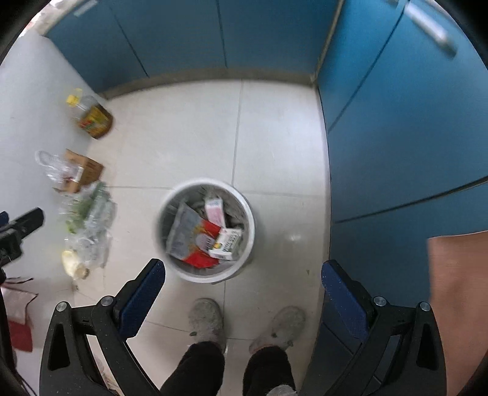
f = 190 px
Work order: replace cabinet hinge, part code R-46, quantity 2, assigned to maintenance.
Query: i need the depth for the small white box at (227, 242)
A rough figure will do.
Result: Roughly 50 cm
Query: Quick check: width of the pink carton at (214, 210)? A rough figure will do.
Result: Roughly 5 cm
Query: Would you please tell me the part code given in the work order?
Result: The part code is R-46.
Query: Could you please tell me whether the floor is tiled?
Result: Yes, the floor is covered in pale tiles.
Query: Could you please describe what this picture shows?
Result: A view down onto a pale tiled floor shows a round white container holding packets and small boxes, with a person's feet just below it, blue cabinets around, and dark gripper fingers at the bottom edge.
